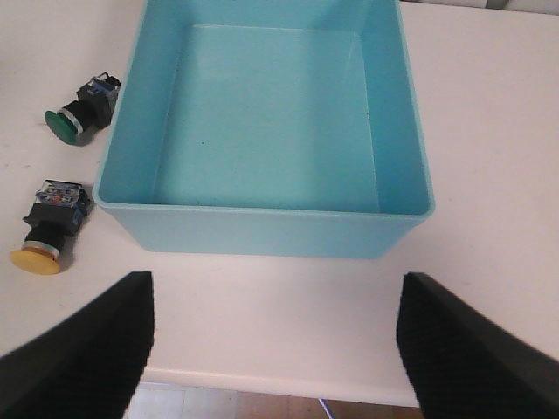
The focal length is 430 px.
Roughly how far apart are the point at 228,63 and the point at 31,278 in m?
0.30

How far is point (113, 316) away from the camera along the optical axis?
0.291 feet

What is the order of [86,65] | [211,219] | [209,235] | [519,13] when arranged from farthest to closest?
[519,13], [86,65], [209,235], [211,219]

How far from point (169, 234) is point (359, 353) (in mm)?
182

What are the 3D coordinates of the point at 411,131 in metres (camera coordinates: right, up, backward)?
(0.108, 0.054, -0.344)

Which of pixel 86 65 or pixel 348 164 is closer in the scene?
pixel 348 164

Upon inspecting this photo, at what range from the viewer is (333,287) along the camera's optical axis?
0.38m

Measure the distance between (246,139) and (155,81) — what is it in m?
0.10

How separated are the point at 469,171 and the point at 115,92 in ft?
1.21

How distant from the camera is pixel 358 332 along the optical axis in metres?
0.36

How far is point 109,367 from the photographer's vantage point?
8.8 centimetres

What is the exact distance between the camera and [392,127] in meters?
0.39

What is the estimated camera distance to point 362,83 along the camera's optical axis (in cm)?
48.7

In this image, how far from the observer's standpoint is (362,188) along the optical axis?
1.380 feet

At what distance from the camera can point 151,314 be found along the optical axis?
0.11 meters

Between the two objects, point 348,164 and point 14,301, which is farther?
point 348,164

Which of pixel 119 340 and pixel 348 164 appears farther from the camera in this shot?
pixel 348 164

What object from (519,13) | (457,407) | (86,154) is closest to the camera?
(457,407)

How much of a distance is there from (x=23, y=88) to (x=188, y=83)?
17.6 cm

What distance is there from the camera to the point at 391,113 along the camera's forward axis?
39.5 cm

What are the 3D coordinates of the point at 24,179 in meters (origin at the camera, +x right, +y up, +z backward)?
(-0.241, 0.019, -0.415)

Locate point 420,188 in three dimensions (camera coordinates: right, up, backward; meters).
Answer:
(0.106, 0.008, -0.319)

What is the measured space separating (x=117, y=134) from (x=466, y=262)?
32.2cm
